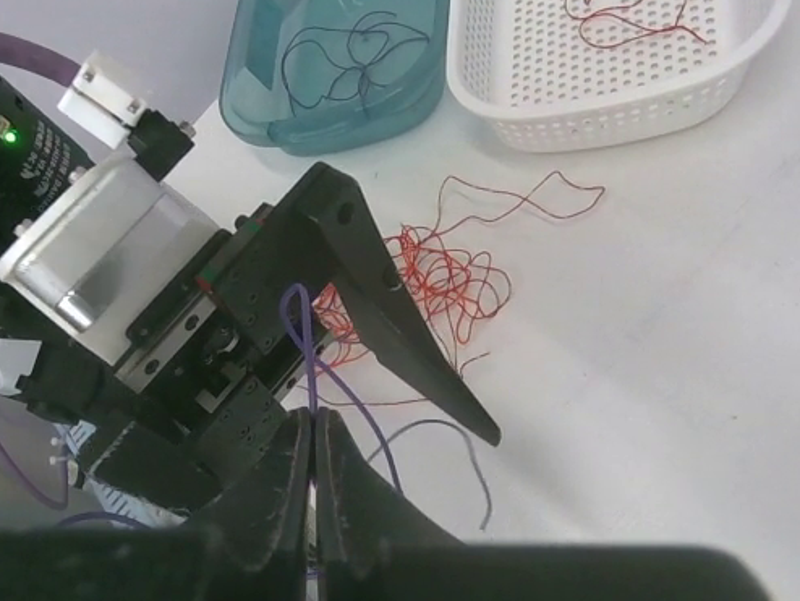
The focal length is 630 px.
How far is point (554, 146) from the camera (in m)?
0.535
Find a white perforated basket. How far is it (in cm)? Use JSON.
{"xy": [570, 80], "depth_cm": 57.1}
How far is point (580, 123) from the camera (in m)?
0.489
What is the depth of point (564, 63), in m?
0.580
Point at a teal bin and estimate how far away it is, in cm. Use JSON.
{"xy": [334, 68], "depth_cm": 71.8}
